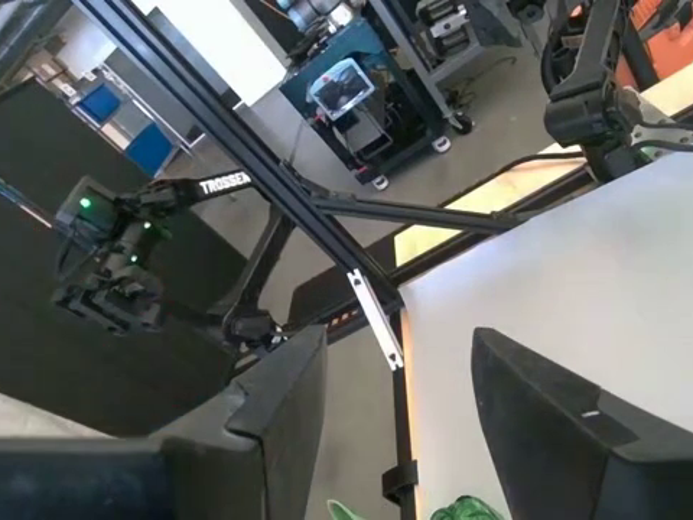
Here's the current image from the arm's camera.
### Work out how far the surface at (341, 156) is from the surface at (477, 70).
A: 0.53 meters B: 2.15 meters C: 0.27 meters D: 1.07 meters
D

### How distant is the surface at (48, 171) from the surface at (624, 174)?
A: 2.55 meters B: 3.84 meters
A

### How much distance separates the camera from the surface at (363, 432)?
A: 0.30 meters B: 0.44 meters C: 0.62 meters D: 0.21 meters
C

### Which is at a greater distance from the camera, the surface at (48, 171) or the surface at (679, 467)?
A: the surface at (679, 467) B: the surface at (48, 171)
B

### Can you tell how far the surface at (341, 156) is from the camera?
A: 2.99 meters B: 4.51 meters
A

### How far off is the surface at (477, 70) from whoever took this picture?
A: 0.71 meters B: 3.05 meters C: 6.29 meters D: 1.48 meters
B

